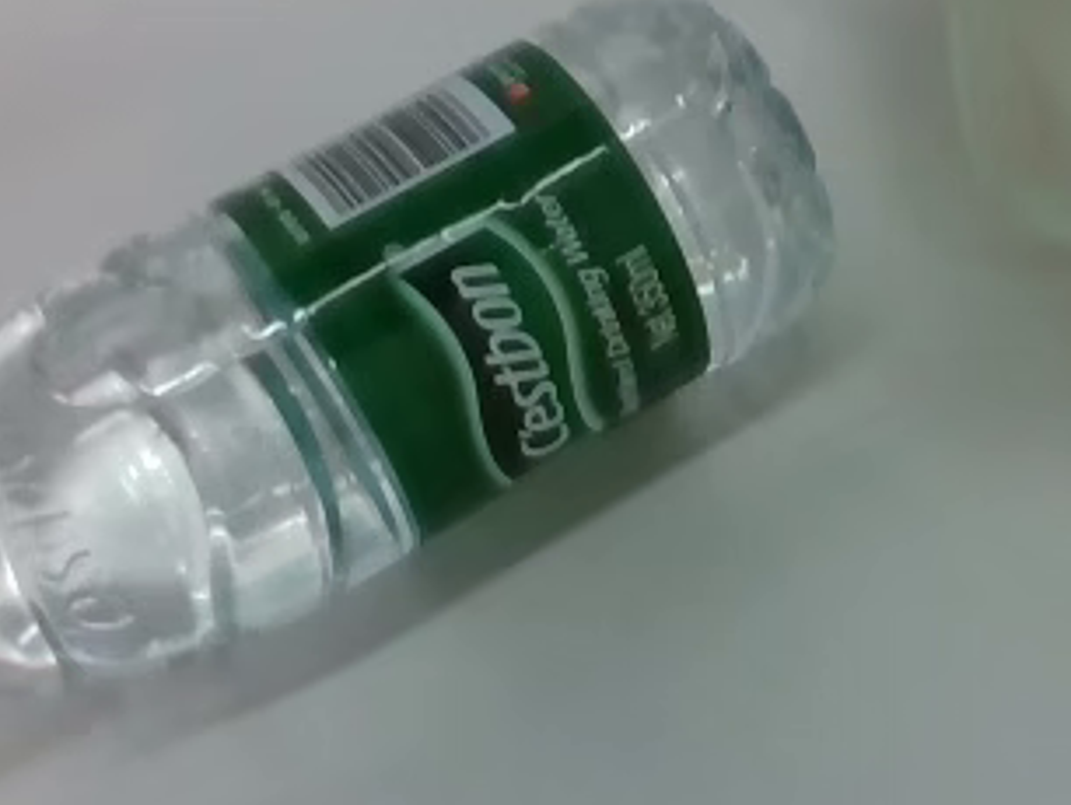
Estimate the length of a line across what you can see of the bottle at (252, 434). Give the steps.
Physical span ≈ 5.8 cm
Opposite edges: (149, 235), (334, 593)
Apparent span = √((334 - 149)² + (593 - 235)²) = 403 px
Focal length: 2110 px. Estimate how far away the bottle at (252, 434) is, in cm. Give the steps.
Depth = focal length · physical span / apparent span = 2110 · 5.8 / 403 = 30.4 cm
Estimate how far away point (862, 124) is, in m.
0.387
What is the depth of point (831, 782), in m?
0.320
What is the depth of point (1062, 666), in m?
0.329
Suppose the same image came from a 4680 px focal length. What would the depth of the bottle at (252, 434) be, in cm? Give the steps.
Depth = focal length · physical span / apparent span = 4680 · 5.8 / 403 = 67.4 cm
